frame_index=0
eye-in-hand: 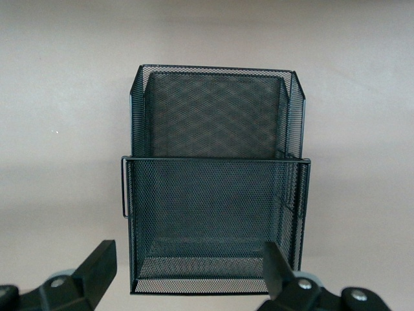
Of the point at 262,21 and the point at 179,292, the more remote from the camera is the point at 262,21.
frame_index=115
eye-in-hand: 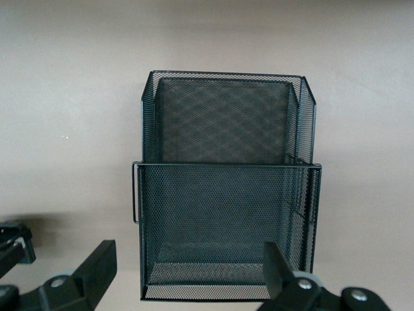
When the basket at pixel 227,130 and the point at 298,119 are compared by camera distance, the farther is the basket at pixel 227,130.
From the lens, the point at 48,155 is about 47.4 cm away.
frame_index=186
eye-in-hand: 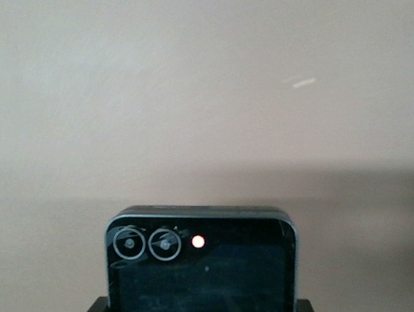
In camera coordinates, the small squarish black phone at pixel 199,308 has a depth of 14.2 cm.
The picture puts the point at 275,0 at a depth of 23.4 cm.
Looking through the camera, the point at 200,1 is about 23.8 cm away.
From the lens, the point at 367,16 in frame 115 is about 45.2 cm away.
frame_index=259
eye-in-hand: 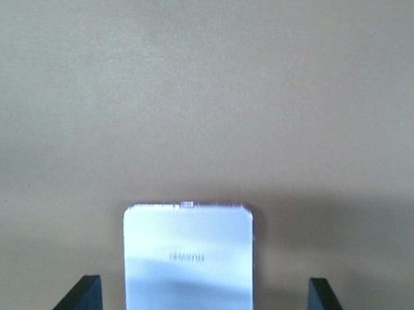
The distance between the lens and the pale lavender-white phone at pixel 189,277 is 19.8 cm.
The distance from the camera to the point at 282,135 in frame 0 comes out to 45.5 cm.
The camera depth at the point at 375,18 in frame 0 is 45.4 cm.
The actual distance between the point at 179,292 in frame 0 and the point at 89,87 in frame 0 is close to 37.9 cm.
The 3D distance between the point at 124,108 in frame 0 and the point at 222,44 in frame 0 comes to 21.4 cm.
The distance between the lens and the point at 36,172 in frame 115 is 47.8 cm.
